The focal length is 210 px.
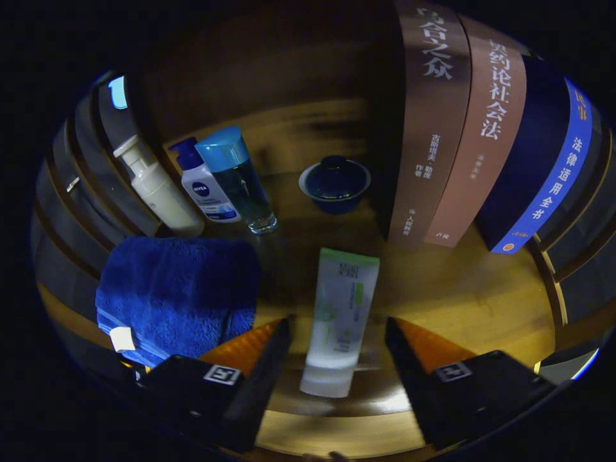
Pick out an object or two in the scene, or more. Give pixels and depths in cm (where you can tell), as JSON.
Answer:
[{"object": "white pump bottle", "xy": [156, 189]}, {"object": "wooden countertop", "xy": [475, 294], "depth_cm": 14.2}, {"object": "clear bottle", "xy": [239, 179]}, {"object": "small white bottle", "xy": [205, 185], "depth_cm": 21.0}]

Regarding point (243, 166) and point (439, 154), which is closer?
point (439, 154)

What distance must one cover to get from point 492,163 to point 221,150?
197 mm

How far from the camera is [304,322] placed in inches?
6.61

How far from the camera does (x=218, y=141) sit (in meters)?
0.138

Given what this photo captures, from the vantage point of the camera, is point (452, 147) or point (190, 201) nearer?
point (452, 147)

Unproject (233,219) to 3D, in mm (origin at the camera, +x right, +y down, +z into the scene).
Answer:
(-98, -18, 266)

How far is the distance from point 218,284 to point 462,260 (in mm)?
226

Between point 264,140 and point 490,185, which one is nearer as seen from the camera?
point 490,185

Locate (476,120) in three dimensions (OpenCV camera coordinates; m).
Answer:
(0.090, -0.075, 0.073)

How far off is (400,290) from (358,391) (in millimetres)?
111

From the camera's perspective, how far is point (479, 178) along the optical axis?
10.6 cm

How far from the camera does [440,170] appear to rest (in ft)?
0.366

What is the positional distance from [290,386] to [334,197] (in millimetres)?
200

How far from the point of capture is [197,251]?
0.162 meters

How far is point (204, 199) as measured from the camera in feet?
0.760

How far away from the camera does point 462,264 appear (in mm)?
167

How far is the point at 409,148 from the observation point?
0.348 ft
